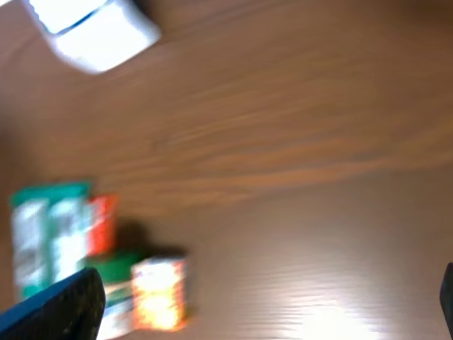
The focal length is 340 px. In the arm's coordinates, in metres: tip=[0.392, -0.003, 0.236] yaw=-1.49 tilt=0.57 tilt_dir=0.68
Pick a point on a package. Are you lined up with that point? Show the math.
Package: pixel (159, 273)
Where the gripper would land: (352, 217)
Gap right in the picture ≈ -0.204 m
Gap up in the picture ≈ -0.069 m
Picture right, in the arm's axes = (cos(yaw), sin(yaw)) = (cos(-1.49), sin(-1.49)) = (0.081, -0.997)
Picture up, in the arm's axes = (-sin(yaw), cos(yaw)) = (0.997, 0.081)
Move = gap right * picture right + gap up * picture up = -0.204 * (0.081, -0.997) + (-0.069) * (0.997, 0.081) = (-0.085, 0.198) m
Target = tip + move = (0.392, -0.003) + (-0.085, 0.198) = (0.307, 0.195) m
Distance to move = sqrt((-0.085)^2 + 0.198^2) = 0.215 m
Lined up (within 0.02 m)? 0.215 >= 0.02, so no
